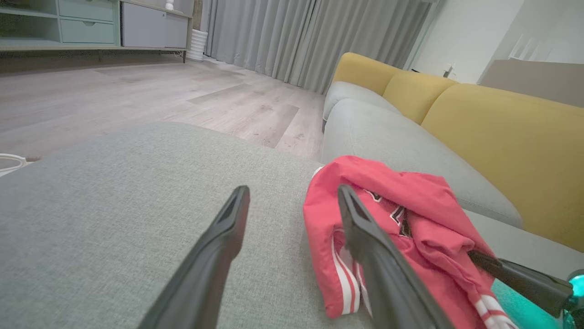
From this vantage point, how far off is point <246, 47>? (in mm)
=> 3318 mm
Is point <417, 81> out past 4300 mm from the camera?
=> no
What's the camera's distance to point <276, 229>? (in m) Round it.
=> 0.23 m
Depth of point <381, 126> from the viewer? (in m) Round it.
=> 0.91 m
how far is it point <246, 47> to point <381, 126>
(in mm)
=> 3145 mm
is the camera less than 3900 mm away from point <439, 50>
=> yes
